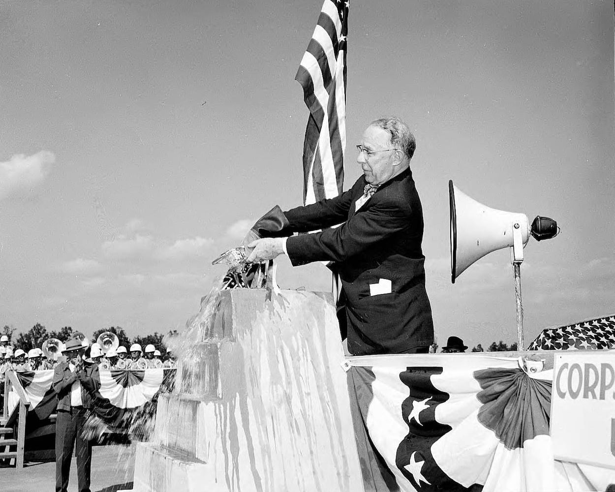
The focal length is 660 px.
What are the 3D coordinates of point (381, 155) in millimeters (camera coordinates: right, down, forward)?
(355, -433, 3143)

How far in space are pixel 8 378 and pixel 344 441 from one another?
9.85 metres

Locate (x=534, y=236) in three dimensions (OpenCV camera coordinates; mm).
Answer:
(1098, -44, 3174)

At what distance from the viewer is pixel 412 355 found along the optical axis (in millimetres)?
2506

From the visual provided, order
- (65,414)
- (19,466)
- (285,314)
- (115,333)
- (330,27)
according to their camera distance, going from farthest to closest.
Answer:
(115,333), (19,466), (65,414), (330,27), (285,314)

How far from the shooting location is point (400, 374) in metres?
2.55

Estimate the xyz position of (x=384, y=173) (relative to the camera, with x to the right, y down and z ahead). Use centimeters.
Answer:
(37, -35, 316)

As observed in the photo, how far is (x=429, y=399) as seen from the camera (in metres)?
2.46

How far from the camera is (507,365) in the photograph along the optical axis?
7.28ft

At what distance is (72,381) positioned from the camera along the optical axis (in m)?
8.26

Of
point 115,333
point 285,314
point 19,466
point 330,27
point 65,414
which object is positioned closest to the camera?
point 285,314

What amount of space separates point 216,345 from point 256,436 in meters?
0.38

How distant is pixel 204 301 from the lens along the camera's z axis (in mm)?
2932

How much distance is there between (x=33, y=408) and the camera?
35.4 ft

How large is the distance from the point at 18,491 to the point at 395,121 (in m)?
7.13

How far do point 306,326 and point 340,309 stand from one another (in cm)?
60

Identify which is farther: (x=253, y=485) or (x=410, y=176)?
(x=410, y=176)

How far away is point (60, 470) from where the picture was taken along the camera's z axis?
789cm

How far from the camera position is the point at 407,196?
3.01 metres

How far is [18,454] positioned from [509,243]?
31.2ft

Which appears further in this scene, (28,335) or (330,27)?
(28,335)

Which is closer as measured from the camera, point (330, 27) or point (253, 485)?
point (253, 485)

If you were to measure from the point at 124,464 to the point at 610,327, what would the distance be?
8.52 meters
